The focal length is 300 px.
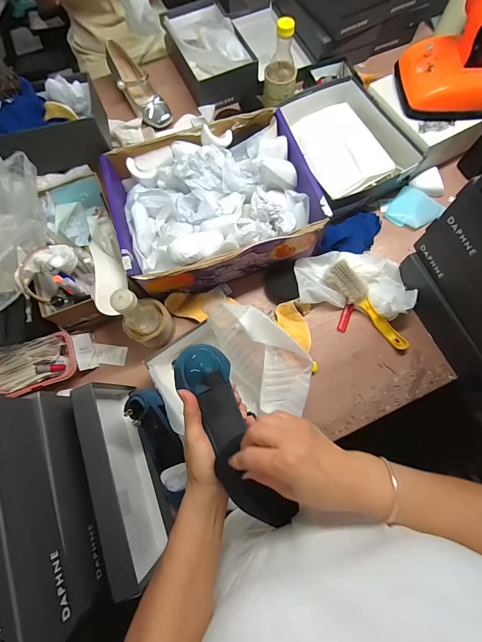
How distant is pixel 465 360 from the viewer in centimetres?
59.5

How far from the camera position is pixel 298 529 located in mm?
316

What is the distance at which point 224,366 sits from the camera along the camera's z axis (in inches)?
14.80

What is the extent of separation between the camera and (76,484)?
18.02 inches

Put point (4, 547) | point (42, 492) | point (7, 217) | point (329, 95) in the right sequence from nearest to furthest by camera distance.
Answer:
point (4, 547) → point (42, 492) → point (7, 217) → point (329, 95)

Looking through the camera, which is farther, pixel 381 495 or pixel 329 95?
pixel 329 95

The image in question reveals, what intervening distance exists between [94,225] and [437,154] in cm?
80.0

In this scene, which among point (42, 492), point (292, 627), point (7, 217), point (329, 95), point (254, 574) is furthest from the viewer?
point (329, 95)

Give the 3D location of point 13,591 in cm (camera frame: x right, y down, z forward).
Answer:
(-23.2, 27.7, 30.7)

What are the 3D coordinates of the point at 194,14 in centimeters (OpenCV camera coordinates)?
(-13.0, -85.7, 84.0)

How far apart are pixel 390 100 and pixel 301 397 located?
0.712 metres

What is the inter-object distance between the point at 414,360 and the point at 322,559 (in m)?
0.493

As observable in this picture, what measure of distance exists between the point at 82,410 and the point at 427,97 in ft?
3.015

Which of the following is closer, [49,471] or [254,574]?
[254,574]

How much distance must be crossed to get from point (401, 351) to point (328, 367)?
6.18 inches

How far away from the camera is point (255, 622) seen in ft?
0.712

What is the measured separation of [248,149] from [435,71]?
41.9 cm

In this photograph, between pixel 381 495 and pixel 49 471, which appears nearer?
pixel 381 495

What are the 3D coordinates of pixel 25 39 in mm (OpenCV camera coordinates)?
(-1323, -1728, 1843)

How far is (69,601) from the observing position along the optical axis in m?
0.370

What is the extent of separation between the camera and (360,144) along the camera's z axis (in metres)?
0.741

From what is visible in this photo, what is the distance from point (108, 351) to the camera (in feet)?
2.176

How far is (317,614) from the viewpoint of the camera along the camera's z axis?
210mm
